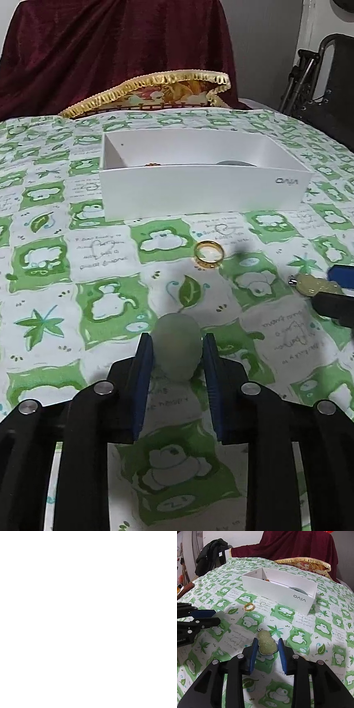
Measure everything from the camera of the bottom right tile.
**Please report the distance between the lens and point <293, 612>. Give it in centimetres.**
Maybe 16.8 cm.

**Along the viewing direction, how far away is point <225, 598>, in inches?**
Somewhere near 7.9 in.

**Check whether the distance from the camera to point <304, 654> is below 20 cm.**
Yes

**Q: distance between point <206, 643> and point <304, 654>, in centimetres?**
Just about 16.5 cm.

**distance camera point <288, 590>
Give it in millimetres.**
152 mm or so.

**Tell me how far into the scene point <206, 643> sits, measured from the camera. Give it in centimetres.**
Roughly 11.6 cm.

